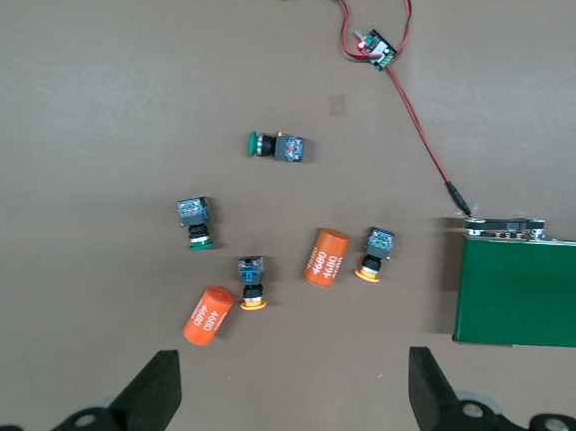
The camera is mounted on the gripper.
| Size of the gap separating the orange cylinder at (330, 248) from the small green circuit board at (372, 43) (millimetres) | 237 |
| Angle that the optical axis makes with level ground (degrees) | 78 |
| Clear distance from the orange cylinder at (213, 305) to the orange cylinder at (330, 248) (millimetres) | 122 |
